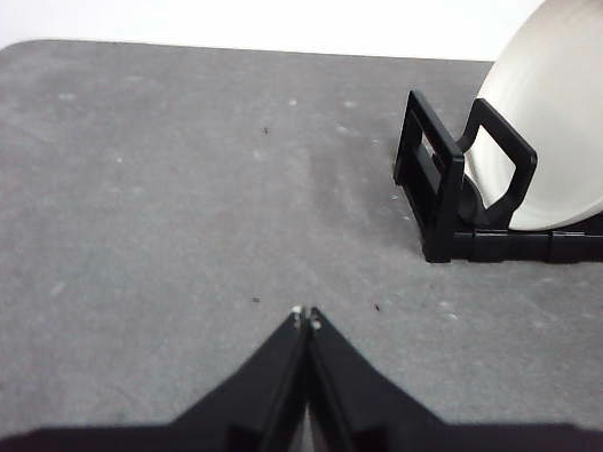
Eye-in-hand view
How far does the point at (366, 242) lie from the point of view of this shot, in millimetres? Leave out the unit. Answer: 362
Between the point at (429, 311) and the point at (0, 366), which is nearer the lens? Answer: point at (0, 366)
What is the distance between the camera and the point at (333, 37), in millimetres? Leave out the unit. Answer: 737
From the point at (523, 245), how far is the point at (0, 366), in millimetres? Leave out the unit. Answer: 315
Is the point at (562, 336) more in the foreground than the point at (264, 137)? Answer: yes
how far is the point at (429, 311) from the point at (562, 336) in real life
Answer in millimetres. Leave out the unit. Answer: 74
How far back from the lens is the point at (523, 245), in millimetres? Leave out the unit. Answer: 349
